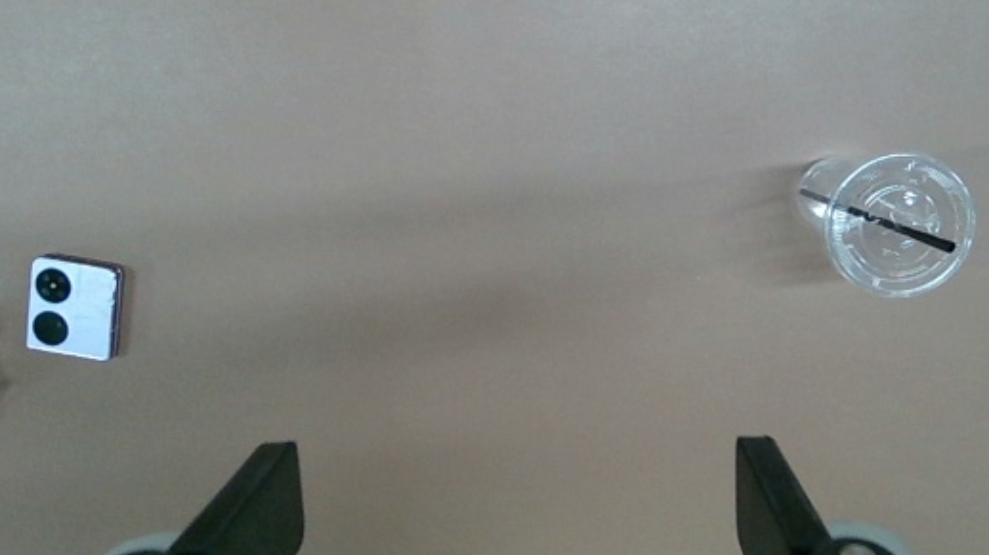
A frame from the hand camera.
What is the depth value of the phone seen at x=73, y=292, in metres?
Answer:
0.638 metres
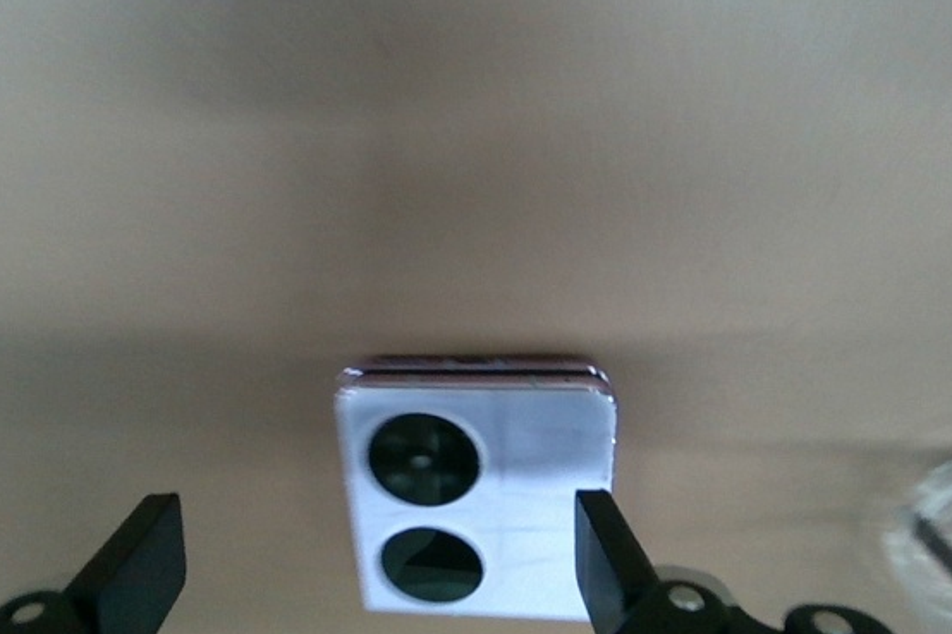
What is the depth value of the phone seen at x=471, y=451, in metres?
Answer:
0.183 metres
